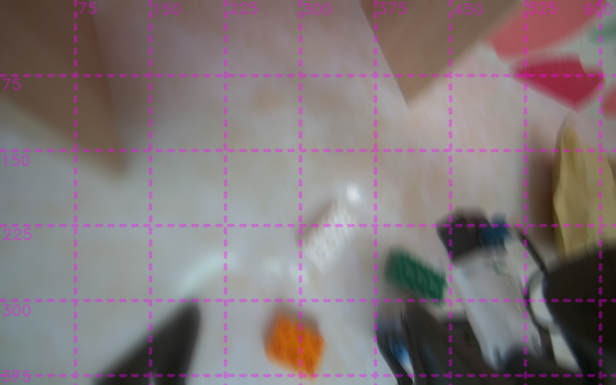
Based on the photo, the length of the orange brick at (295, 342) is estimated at 51 mm.
